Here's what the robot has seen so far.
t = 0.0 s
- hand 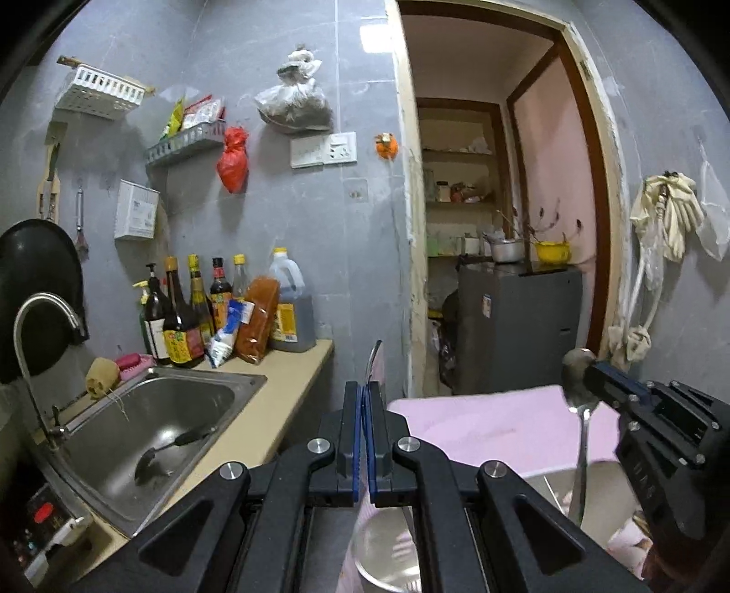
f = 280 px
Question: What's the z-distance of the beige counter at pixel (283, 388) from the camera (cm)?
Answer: 50.5cm

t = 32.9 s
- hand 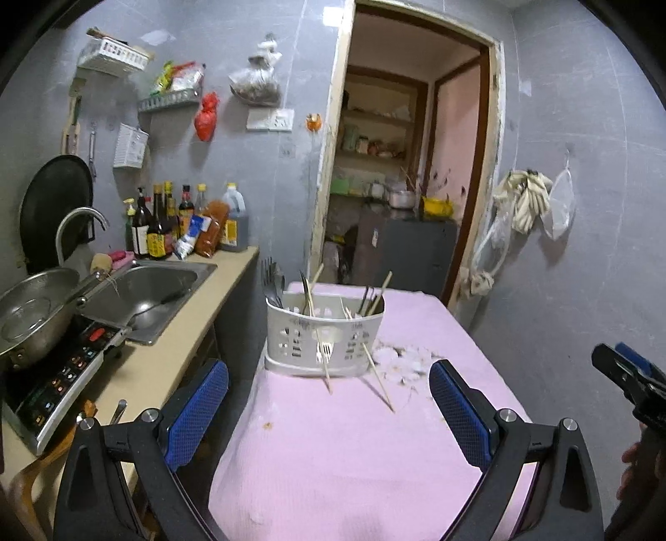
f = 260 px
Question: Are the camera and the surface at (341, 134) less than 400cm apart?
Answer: Yes

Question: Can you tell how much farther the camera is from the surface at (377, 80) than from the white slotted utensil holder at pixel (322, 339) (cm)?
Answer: 128.2cm

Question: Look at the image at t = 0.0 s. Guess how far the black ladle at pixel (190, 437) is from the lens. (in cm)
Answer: 35.4cm

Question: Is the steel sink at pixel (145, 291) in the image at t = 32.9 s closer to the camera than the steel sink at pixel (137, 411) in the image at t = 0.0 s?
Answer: No

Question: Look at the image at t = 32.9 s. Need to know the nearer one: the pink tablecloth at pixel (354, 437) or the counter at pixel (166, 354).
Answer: The pink tablecloth

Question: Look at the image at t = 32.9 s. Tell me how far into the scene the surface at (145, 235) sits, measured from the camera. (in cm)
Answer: 71.4cm

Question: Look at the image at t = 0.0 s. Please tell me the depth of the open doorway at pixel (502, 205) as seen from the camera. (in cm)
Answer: 173.7cm

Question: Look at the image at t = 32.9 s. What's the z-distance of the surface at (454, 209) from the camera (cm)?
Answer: 147.0cm

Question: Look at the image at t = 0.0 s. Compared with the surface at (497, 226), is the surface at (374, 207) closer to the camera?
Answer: Yes

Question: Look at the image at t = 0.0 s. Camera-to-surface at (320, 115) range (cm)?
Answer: 55.4cm

